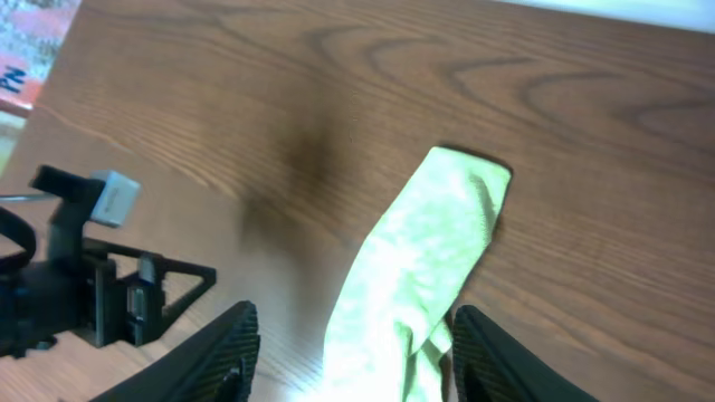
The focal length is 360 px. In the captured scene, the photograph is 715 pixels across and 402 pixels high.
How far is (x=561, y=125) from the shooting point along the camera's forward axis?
0.398m

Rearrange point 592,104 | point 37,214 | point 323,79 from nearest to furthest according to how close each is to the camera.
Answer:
point 592,104, point 323,79, point 37,214

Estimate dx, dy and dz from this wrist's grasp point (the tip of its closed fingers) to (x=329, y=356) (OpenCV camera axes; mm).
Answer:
(-28, 139, 306)

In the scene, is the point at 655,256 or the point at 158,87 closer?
the point at 655,256

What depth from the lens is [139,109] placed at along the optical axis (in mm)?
607

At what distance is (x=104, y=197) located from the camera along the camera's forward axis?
28.3cm

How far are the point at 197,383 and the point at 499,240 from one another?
38.5cm

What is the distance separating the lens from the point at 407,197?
1.360 feet

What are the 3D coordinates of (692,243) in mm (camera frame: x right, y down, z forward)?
(325, 43, 345)

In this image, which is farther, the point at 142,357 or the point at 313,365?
the point at 142,357

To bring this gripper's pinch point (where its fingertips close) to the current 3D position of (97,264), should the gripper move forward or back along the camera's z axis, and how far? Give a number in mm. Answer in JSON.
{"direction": "forward", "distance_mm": 176}

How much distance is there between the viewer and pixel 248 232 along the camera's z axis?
495mm

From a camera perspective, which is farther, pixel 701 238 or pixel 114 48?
pixel 114 48

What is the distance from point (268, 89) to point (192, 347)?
1.664 feet

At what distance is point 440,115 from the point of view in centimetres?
44.2

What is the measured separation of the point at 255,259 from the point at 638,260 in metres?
0.434

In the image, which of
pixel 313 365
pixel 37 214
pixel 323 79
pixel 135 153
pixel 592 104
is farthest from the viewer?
pixel 37 214

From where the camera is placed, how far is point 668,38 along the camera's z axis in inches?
15.01

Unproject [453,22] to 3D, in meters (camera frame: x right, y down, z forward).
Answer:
(0.126, -0.225, 0.458)

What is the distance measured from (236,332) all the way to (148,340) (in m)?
0.252

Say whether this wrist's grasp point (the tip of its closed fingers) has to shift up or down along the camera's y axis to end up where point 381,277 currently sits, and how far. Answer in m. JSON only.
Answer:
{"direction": "down", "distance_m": 0.051}

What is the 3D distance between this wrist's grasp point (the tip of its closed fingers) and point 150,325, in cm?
24.8

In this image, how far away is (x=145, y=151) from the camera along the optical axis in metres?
0.583

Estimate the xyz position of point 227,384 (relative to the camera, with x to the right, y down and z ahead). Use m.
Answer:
(-0.028, 0.041, 0.079)

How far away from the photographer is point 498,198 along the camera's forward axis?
39.6cm

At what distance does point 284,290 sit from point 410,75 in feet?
1.049

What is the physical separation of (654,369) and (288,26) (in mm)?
600
